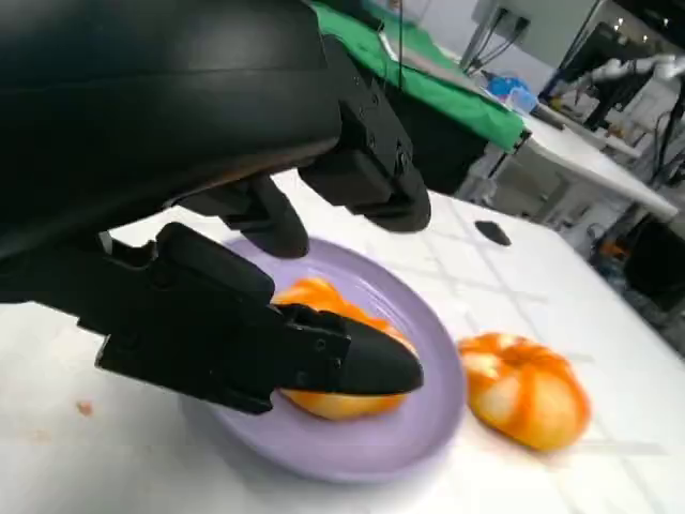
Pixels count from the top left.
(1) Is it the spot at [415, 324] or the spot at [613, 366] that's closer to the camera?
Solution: The spot at [415, 324] sits closer.
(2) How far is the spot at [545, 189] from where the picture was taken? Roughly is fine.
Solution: About 318 cm from the camera.
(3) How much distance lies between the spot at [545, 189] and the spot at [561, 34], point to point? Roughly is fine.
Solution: 220 cm or so.
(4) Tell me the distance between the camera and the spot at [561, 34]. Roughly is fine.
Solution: Roughly 118 cm from the viewpoint.
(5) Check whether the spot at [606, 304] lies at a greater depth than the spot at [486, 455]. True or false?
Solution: true
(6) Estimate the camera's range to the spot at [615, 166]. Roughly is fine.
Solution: About 137 cm.
